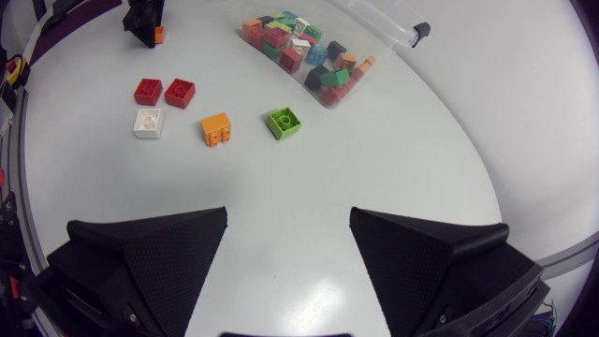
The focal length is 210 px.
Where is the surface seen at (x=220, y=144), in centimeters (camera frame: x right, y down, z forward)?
(-8.7, -1.6, 25.2)

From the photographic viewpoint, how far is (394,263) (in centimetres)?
6.9

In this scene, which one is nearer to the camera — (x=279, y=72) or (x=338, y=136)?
(x=338, y=136)

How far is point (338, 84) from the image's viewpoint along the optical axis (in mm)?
278

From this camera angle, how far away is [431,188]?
32.7 centimetres

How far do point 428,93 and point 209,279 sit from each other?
62.4cm

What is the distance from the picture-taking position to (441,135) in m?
0.410

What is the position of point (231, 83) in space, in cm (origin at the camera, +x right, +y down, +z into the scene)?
(-8.9, -11.0, 29.6)

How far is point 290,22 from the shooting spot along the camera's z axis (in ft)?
0.836

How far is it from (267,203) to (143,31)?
331 mm

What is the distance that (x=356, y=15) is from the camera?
0.592ft

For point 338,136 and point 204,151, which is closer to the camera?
point 204,151

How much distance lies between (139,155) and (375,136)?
0.349 meters

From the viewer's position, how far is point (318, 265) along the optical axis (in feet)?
0.729

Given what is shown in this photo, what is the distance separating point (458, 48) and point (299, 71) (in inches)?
18.04

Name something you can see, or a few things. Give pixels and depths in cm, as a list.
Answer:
- green brick [284, 122]: 27.9 cm

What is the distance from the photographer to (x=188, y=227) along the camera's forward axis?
7.4 cm
